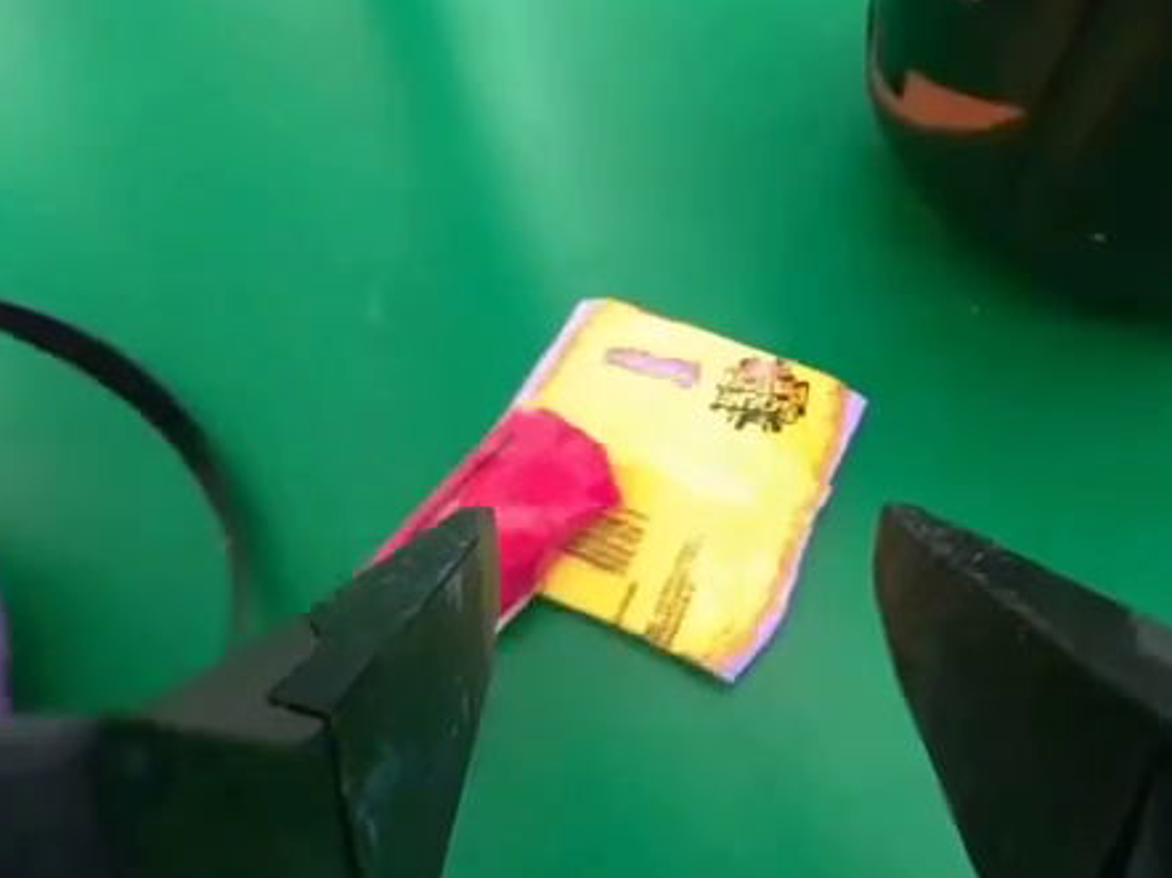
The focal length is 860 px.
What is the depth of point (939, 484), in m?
0.204
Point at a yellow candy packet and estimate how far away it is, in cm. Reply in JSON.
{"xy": [722, 425], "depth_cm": 20.6}
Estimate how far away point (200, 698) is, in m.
0.061
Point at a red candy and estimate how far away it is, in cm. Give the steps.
Location: (534, 476)
Endpoints: (456, 471), (551, 560)
Size in pixels = sqrt((551 - 456)^2 + (560 - 471)^2) = 130 px
True size: about 2.8 cm
Distance from the camera = focal length * true size / size in pixels = 860 * 2.8 / 130 = 18.5 cm
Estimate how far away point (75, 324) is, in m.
0.245
